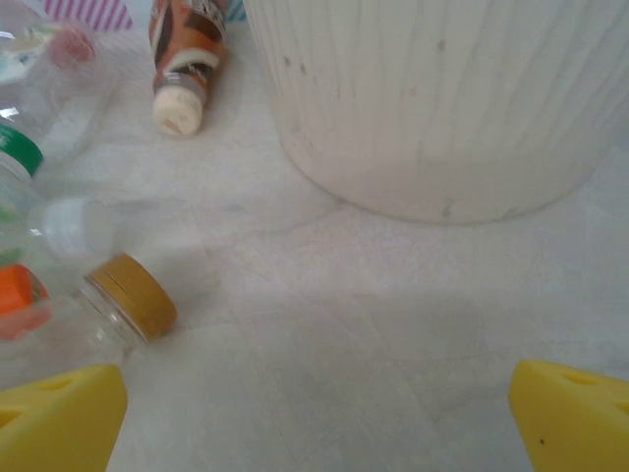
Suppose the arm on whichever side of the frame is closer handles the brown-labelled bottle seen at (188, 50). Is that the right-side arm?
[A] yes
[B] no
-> B
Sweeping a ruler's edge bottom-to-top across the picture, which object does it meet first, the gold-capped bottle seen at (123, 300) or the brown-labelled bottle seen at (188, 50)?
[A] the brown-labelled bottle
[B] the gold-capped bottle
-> B
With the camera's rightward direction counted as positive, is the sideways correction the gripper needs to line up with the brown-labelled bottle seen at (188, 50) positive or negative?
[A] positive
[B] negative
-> B
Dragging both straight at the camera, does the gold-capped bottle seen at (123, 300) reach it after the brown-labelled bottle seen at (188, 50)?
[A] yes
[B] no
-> B
